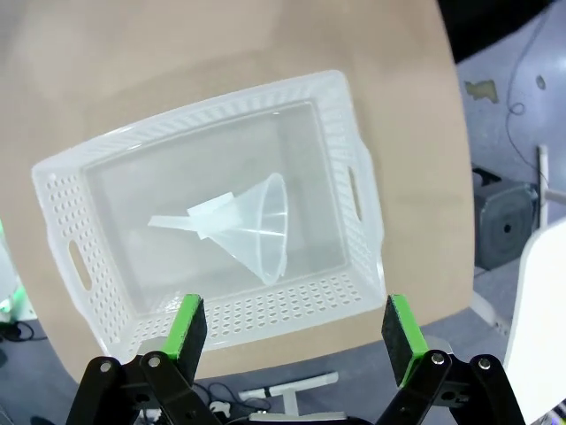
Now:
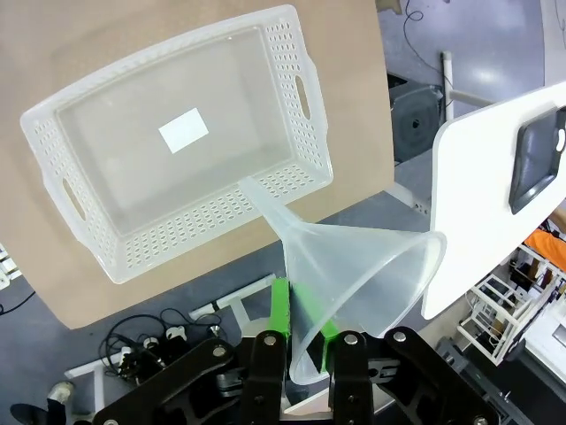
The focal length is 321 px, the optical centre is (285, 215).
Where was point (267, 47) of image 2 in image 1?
[322, 127]
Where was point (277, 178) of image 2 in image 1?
[319, 288]
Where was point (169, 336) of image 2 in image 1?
[212, 408]
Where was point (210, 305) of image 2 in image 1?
[261, 390]
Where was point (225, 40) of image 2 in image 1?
[272, 115]
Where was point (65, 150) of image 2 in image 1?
[88, 211]
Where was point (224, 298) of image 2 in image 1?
[278, 387]
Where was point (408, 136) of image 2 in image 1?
[498, 242]
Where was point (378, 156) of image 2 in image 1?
[454, 270]
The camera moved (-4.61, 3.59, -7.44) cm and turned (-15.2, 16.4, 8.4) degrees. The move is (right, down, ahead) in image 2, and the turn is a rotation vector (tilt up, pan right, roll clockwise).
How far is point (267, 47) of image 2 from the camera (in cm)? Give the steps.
In image 1: (322, 127)
Lens distortion: too large to triangulate
Depth: about 35.2 cm
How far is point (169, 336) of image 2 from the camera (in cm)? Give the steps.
In image 1: (212, 408)
Lens distortion: too large to triangulate
Depth: about 155.9 cm
